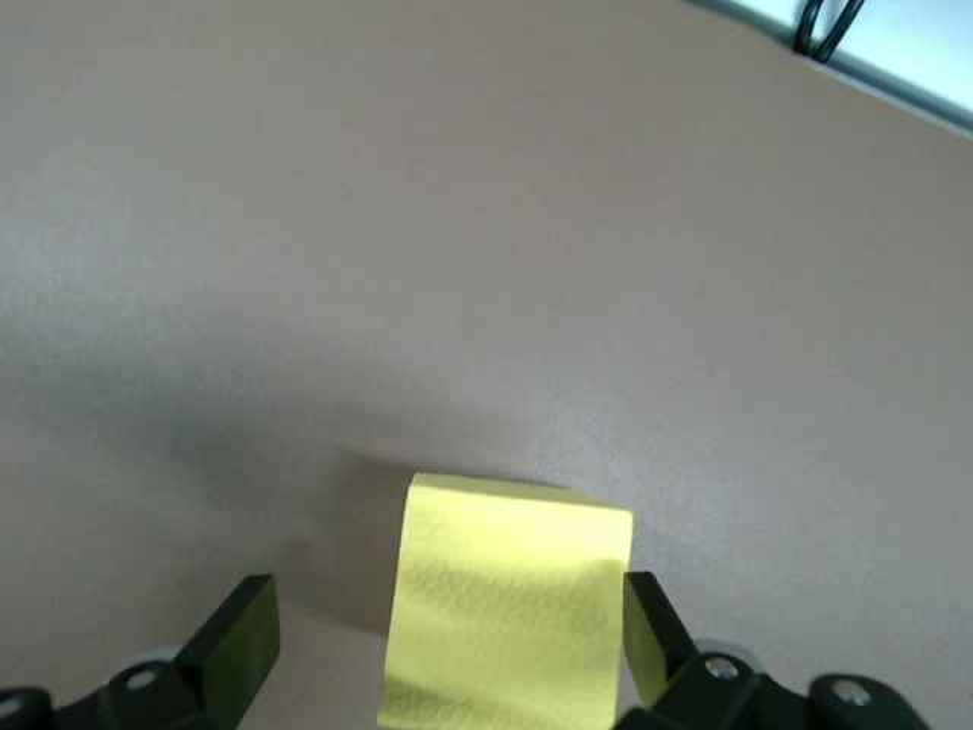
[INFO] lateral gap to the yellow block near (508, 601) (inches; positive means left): -0.6
